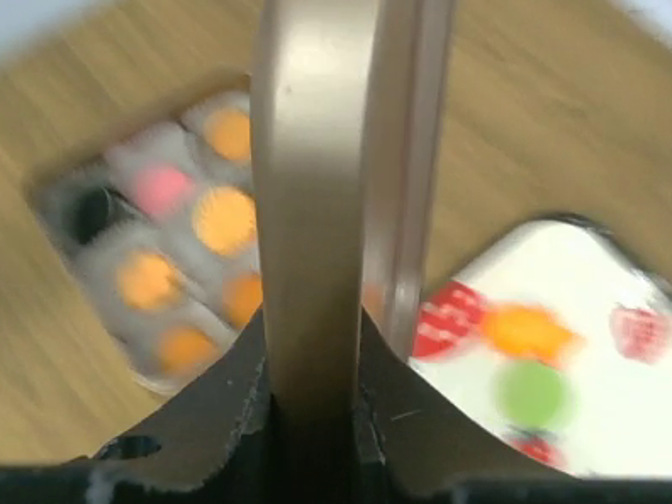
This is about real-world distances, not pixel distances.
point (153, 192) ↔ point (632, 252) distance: 0.36 m
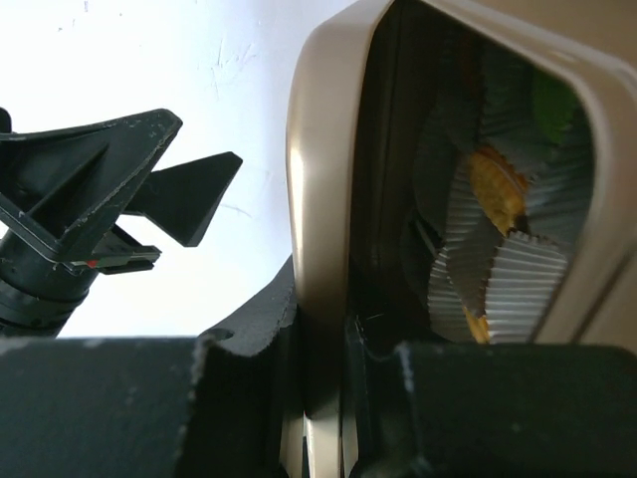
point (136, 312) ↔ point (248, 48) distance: 0.47 m
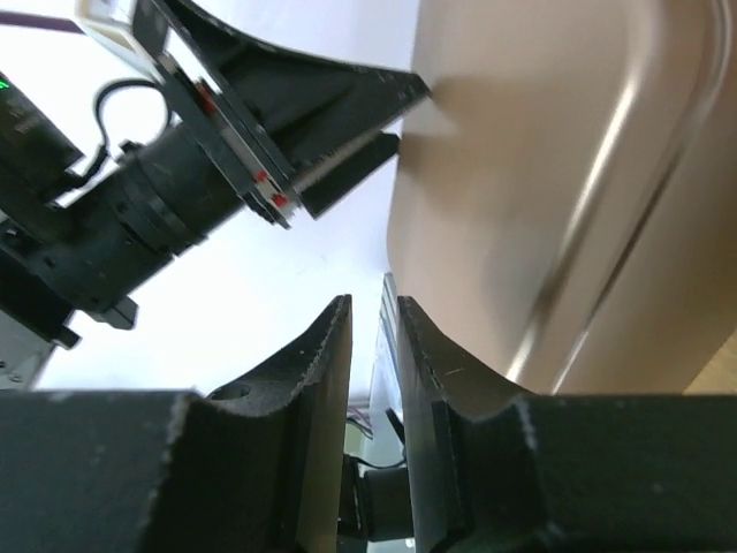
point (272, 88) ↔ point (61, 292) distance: 0.15 m
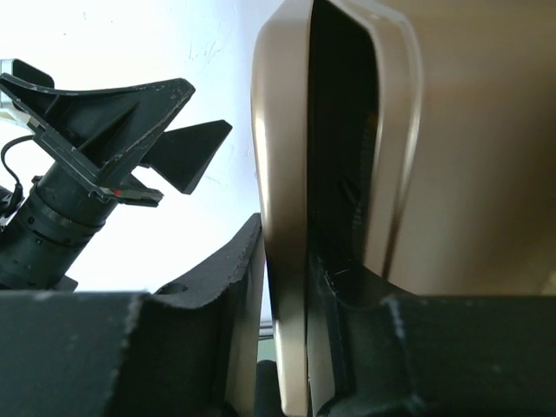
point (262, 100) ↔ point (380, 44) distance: 0.04 m
